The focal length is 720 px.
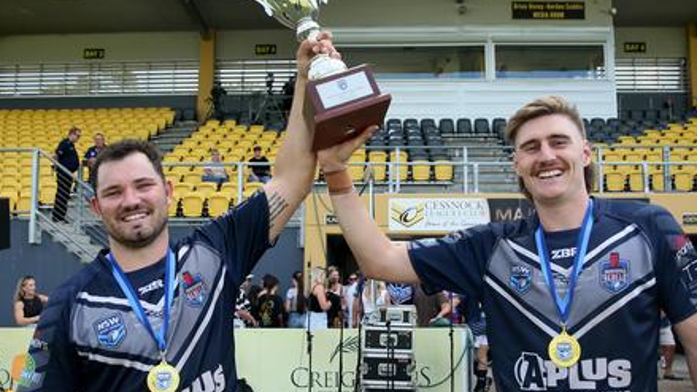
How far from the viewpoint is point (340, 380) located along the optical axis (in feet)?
26.5

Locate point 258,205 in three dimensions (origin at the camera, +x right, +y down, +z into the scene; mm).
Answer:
(-308, 32, 2485)

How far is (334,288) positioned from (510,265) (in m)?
9.38

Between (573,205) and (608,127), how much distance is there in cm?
1790

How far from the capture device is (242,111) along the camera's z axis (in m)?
22.1

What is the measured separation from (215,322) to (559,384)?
1.03 metres

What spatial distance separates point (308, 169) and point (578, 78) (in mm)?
18693

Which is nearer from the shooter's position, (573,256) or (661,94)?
(573,256)

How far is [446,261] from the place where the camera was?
2.25 m

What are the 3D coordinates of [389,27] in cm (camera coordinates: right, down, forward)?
(116, -472, 2008)

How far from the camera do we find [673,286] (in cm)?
191

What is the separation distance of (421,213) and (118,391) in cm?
1105

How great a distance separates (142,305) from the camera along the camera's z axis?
2154 millimetres

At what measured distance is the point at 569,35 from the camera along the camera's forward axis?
65.0 ft

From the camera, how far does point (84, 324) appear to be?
2.12m

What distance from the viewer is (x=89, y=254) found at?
1181 centimetres

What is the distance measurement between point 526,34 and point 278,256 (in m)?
10.8

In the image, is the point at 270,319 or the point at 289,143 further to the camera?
the point at 270,319

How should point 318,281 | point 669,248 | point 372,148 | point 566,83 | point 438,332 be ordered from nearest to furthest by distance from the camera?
1. point 669,248
2. point 438,332
3. point 318,281
4. point 372,148
5. point 566,83

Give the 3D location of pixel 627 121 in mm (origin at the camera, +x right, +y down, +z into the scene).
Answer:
(7929, -2116, 20031)

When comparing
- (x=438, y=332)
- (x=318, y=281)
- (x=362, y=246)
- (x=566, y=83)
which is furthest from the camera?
(x=566, y=83)

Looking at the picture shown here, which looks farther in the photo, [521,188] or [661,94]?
[661,94]

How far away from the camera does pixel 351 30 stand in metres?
20.1
